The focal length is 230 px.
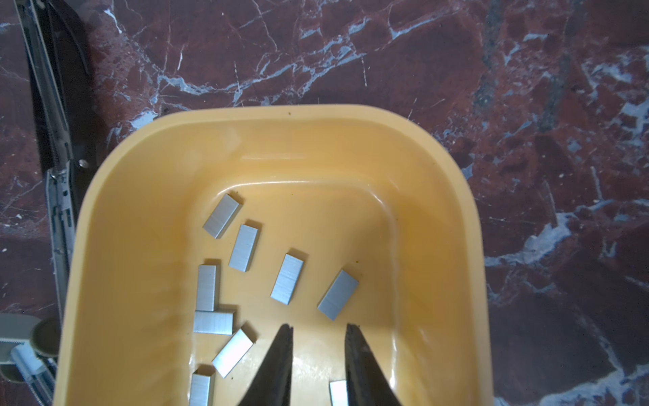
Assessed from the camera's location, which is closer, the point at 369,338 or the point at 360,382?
the point at 360,382

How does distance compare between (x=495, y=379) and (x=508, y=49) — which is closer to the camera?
(x=495, y=379)

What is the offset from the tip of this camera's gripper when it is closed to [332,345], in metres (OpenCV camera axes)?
(0.011, 0.031, 0.048)

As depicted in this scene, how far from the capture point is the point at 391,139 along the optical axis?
0.323 ft

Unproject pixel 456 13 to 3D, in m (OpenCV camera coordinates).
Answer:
(0.100, -0.127, 0.162)

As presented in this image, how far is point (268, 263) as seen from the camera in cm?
15.1

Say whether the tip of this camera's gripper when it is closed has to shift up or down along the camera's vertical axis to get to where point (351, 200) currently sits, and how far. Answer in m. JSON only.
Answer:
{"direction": "up", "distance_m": 0.053}

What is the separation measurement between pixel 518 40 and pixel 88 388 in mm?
305

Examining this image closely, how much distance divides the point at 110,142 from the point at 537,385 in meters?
0.324

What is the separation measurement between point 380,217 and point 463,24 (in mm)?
141

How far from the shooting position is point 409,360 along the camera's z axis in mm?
131

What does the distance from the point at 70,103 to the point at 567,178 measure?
33.1 cm

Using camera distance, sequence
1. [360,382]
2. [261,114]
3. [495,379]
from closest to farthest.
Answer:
[360,382] < [261,114] < [495,379]

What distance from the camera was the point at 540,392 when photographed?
132 mm

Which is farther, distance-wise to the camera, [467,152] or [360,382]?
[467,152]

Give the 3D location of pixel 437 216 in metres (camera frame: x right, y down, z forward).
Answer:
(0.055, 0.005, 0.103)

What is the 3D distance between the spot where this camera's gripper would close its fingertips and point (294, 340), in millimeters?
60

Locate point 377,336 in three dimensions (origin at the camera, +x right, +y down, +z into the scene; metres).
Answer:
(0.038, 0.076, 0.140)

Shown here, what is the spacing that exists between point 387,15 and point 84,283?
0.233m

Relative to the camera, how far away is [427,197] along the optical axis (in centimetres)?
10.7

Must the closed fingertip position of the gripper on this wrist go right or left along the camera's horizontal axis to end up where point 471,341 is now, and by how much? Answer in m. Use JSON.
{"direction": "right", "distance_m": 0.057}

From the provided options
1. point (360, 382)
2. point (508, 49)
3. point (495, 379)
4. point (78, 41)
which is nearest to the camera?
point (360, 382)

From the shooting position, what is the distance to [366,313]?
142mm

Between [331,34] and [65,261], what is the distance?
0.740 ft

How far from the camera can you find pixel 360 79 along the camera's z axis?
0.538 feet

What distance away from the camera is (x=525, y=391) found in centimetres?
13.3

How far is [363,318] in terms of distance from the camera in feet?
0.465
